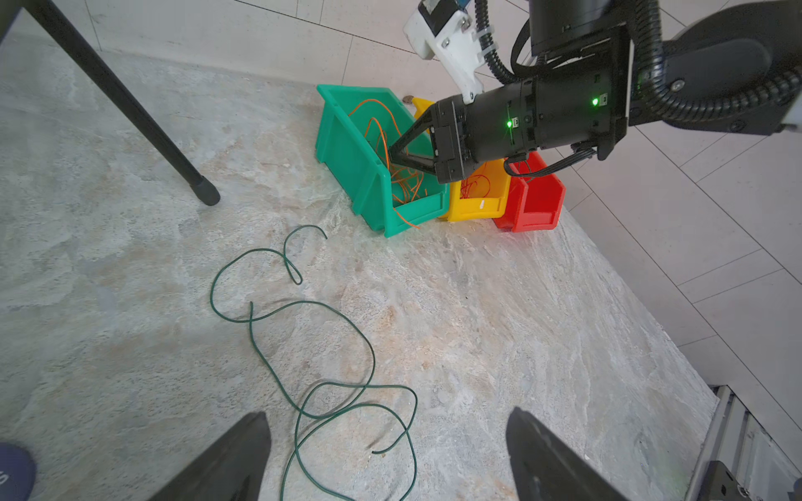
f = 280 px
State the distance between the gripper fingertips and the green bin near (346, 153). Report lengths in inches. ~11.7 inches.
